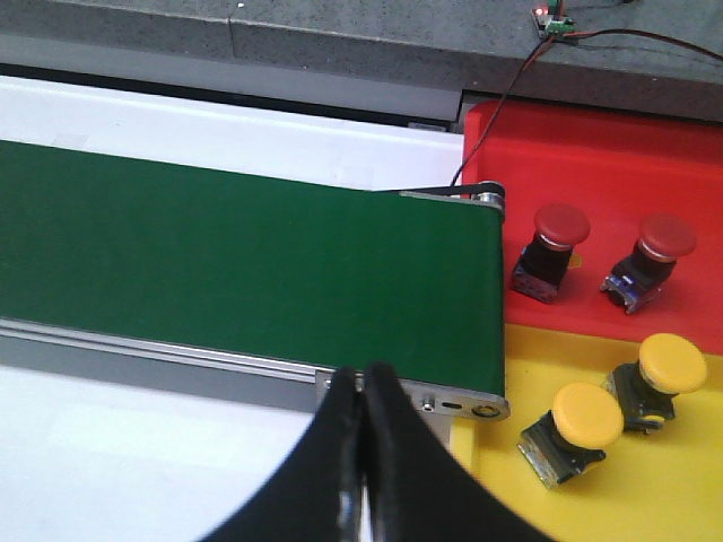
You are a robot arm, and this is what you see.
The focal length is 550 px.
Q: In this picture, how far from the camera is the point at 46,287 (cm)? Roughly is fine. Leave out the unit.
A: 35
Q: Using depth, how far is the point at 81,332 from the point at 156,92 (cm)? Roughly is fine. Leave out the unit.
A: 35
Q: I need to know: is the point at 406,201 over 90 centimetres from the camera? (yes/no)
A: No.
